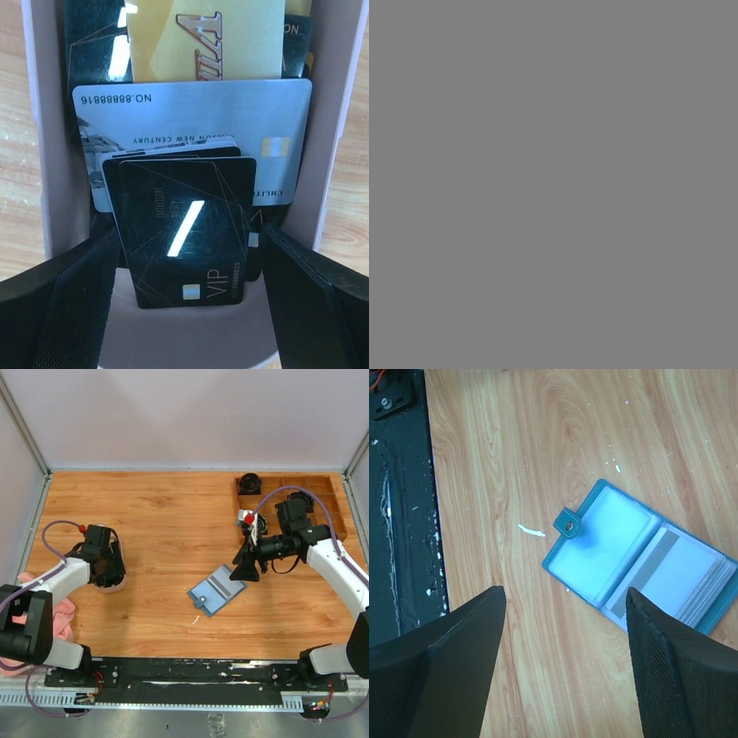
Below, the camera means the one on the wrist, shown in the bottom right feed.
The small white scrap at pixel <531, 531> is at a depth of 34.3 cm.
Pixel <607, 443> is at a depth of 32.7 cm.
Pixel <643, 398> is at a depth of 32.0 cm.
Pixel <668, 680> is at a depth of 7.7 cm.
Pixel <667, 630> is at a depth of 9.2 cm.
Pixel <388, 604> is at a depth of 39.5 cm.
